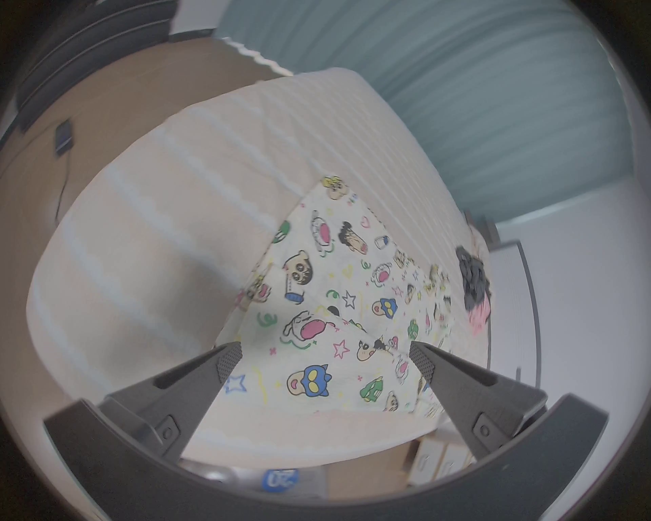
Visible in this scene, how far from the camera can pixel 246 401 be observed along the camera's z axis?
13.7 centimetres

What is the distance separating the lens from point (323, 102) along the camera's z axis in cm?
37.2

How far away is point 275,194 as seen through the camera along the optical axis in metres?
0.223

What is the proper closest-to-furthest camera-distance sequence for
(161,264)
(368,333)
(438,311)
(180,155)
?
1. (161,264)
2. (180,155)
3. (368,333)
4. (438,311)

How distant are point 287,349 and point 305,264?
102mm

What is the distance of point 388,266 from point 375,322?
0.115 metres

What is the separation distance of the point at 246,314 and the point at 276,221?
0.119 meters

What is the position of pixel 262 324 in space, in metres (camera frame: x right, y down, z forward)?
(-0.058, 0.060, 0.154)

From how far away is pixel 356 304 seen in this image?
0.253 metres

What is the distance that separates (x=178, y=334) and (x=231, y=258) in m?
0.090

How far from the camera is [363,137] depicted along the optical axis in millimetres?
435

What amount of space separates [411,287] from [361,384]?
0.238 m

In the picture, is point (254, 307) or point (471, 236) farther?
point (471, 236)

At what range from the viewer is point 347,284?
0.252 metres

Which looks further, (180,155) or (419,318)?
(419,318)

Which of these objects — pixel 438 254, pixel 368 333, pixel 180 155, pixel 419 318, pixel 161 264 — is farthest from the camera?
pixel 438 254

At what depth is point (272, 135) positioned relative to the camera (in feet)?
0.798

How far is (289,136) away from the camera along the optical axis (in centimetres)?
26.5

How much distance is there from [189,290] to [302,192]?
0.196 meters

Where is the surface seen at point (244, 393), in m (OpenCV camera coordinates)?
(-0.073, 0.122, 0.128)

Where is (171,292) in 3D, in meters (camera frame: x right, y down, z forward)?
(-0.140, 0.029, 0.128)

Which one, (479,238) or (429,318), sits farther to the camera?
(479,238)

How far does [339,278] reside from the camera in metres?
0.245
